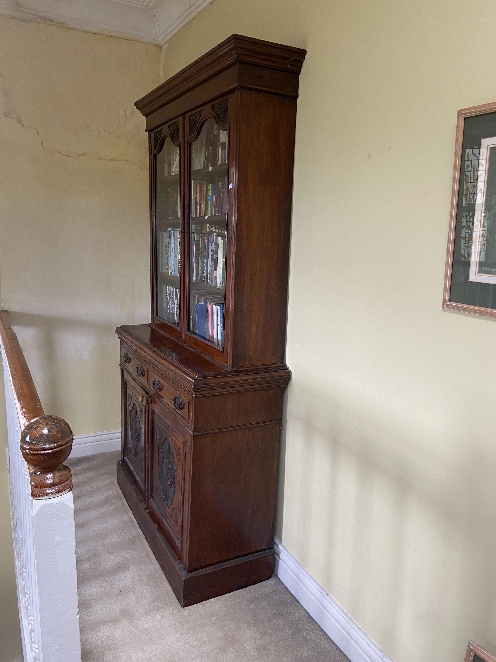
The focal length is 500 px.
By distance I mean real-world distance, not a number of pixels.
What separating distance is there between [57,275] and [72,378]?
0.63m

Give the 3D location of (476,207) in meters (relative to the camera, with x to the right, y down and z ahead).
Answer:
(0.53, -0.29, 1.18)

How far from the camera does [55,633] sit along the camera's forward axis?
896 millimetres

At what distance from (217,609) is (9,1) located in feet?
10.0

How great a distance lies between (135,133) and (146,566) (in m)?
2.38

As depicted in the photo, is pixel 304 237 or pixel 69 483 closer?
pixel 69 483

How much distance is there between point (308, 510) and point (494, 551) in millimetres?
816

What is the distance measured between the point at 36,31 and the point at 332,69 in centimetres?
192

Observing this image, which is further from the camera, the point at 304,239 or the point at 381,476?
the point at 304,239

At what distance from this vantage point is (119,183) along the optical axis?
120 inches

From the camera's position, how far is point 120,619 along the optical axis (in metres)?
1.85

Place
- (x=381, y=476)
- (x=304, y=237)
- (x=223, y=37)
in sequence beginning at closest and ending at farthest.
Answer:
(x=381, y=476) < (x=304, y=237) < (x=223, y=37)

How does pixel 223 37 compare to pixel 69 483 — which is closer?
pixel 69 483

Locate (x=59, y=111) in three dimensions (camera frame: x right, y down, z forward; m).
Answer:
(-1.06, -1.23, 2.83)

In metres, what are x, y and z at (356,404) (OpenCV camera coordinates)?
(0.35, 0.24, 1.63)

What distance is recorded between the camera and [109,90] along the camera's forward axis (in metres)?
2.94

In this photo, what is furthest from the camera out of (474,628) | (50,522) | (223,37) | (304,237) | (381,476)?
(223,37)

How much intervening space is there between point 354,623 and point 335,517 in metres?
0.34

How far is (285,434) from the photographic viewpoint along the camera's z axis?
2031mm

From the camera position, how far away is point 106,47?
289 centimetres

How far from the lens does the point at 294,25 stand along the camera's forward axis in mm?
1819

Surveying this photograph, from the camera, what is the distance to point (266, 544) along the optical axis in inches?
82.0

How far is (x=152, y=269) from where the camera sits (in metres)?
2.67
